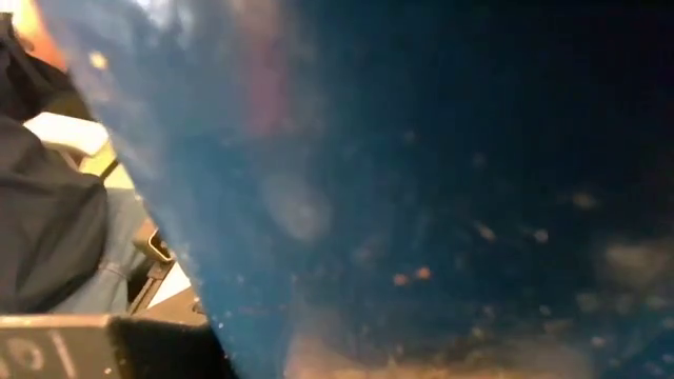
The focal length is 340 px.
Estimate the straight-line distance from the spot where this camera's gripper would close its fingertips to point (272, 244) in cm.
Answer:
6.4

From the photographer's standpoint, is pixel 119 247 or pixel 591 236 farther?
pixel 119 247

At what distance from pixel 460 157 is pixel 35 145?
0.940m

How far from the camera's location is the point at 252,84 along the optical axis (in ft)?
0.138

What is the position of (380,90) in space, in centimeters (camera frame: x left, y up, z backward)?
(-0.5, 1.2, -4.1)

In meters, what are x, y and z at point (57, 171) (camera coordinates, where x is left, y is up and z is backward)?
(0.621, 0.047, -0.739)

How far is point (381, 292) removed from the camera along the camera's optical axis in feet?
0.161

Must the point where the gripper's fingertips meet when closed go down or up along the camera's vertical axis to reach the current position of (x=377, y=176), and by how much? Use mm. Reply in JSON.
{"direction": "up", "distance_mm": 21}

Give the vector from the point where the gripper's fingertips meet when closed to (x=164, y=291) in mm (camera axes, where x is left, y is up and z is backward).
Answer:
(227, -102, -306)

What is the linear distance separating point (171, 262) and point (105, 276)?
0.462 metres

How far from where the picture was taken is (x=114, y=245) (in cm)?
77.8

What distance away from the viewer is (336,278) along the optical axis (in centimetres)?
5.0

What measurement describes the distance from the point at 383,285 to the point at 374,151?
19 mm

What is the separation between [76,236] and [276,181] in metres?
0.890

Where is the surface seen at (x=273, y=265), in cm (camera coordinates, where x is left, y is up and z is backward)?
(1.0, -1.1, -5.1)

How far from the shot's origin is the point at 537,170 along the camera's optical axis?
41mm

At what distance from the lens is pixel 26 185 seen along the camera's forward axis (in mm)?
672

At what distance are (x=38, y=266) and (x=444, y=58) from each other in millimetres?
906

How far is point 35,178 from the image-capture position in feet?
2.268

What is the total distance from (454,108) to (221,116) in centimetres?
2.9

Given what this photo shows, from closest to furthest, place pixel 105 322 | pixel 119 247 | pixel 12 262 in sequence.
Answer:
1. pixel 105 322
2. pixel 12 262
3. pixel 119 247

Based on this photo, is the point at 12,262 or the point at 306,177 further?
the point at 12,262

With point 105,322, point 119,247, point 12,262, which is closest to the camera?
point 105,322

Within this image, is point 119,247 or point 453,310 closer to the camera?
point 453,310

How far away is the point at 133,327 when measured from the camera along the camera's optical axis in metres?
0.041

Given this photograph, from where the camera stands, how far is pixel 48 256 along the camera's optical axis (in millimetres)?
693

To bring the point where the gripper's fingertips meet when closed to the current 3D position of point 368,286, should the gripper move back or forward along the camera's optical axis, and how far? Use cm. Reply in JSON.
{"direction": "back", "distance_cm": 6.0}
